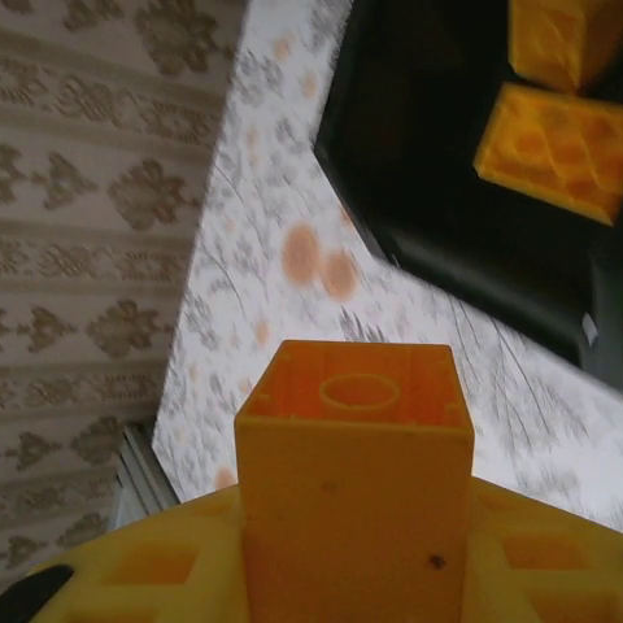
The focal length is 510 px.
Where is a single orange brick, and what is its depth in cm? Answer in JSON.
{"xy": [353, 482], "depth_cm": 6.5}
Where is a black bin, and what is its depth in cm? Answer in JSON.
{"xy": [470, 221], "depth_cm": 21.9}
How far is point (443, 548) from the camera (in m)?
0.066
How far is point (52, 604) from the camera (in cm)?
5.6
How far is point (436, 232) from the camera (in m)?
0.194
